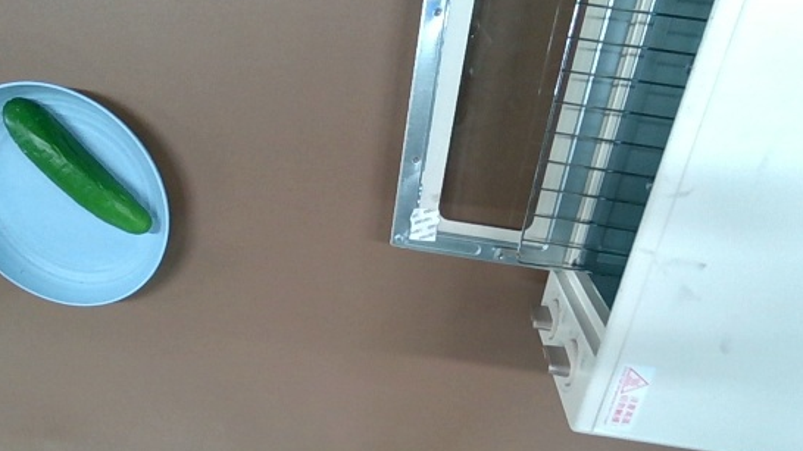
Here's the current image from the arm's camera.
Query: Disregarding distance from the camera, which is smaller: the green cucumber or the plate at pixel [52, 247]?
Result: The green cucumber
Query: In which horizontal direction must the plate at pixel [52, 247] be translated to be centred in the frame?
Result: Right
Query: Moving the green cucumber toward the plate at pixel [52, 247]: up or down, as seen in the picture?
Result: Down
